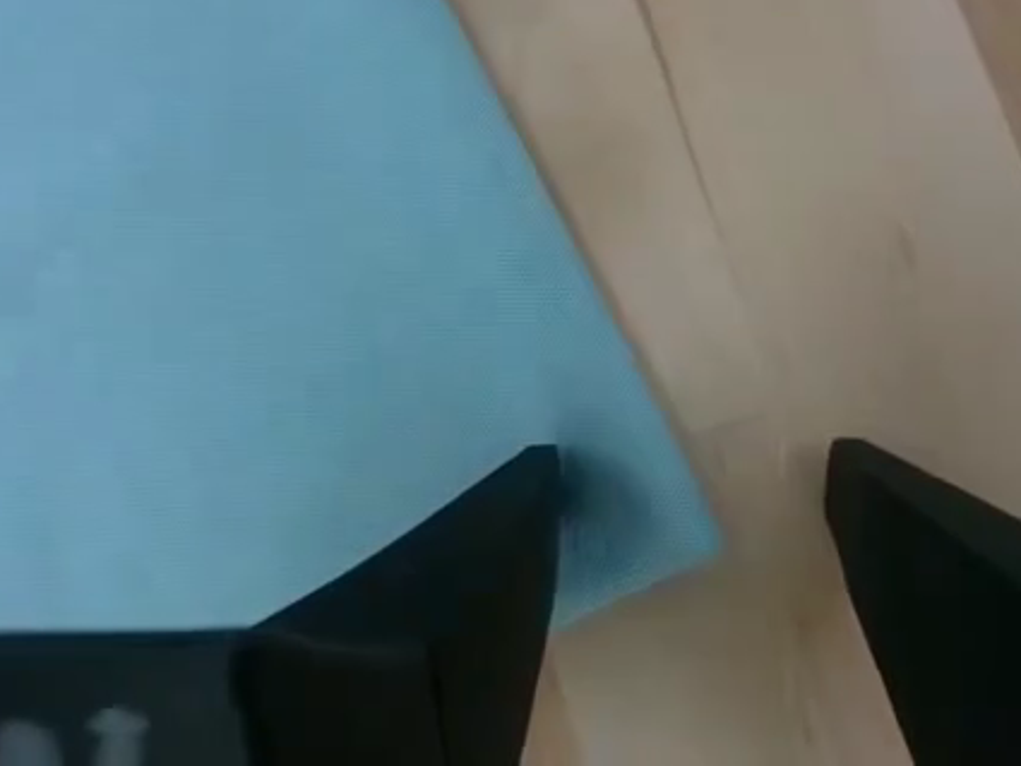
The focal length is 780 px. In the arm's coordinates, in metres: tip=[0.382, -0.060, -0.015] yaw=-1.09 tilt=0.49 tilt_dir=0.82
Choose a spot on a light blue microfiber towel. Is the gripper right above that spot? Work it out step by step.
Light blue microfiber towel: pixel (224, 318)
Where the gripper would land: (691, 477)
Gap right in the picture ≈ -0.066 m
Gap up in the picture ≈ 0.022 m
Picture right, in the arm's axes = (cos(yaw), sin(yaw)) = (cos(-1.09), sin(-1.09)) = (0.462, -0.887)
Picture up, in the arm's axes = (-sin(yaw), cos(yaw)) = (0.887, 0.462)
Move = gap right × picture right + gap up × picture up = -0.066 × (0.462, -0.887) + 0.022 × (0.887, 0.462) = (-0.011, 0.069) m
Target = tip + move = (0.382, -0.060) + (-0.011, 0.069) = (0.371, 0.009) m
Length of the move = √((-0.011)² + 0.069²) = 0.070 m
Lined up (within 0.02 m)? 0.070 ≥ 0.02, so no
